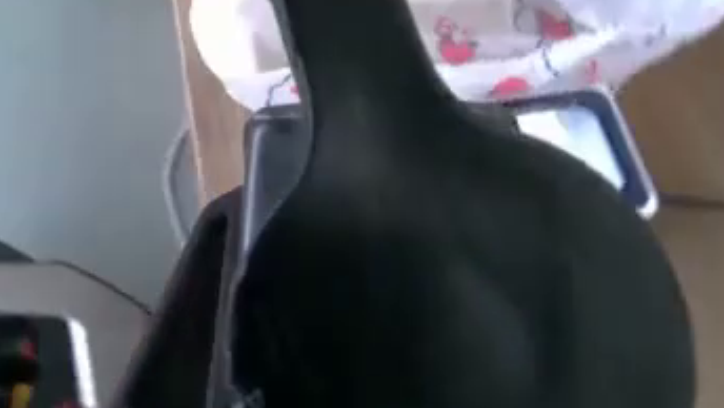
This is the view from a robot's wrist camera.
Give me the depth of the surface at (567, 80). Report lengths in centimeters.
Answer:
About 43.8 cm.
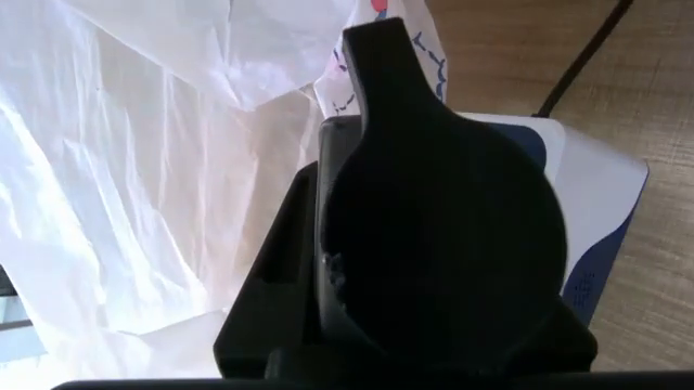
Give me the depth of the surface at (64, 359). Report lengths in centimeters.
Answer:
About 19.4 cm.
